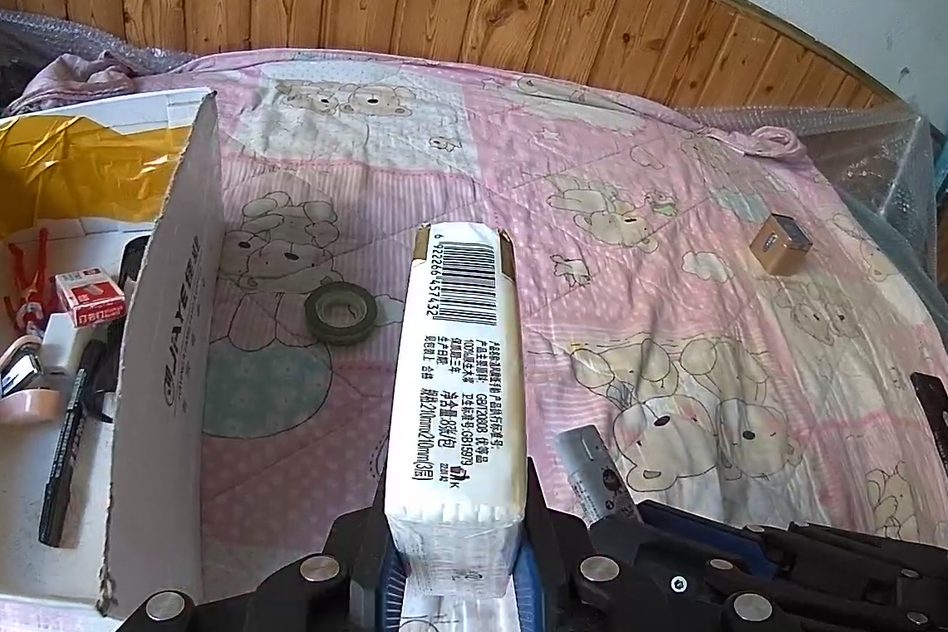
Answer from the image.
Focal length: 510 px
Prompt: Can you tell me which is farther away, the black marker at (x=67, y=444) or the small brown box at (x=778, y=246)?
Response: the small brown box

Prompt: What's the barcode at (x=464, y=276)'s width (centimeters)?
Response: ~1.2 centimeters

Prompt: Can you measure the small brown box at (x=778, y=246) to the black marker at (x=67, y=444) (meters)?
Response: ~0.642 meters

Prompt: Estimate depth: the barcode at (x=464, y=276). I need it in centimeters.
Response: ~11.1 centimeters

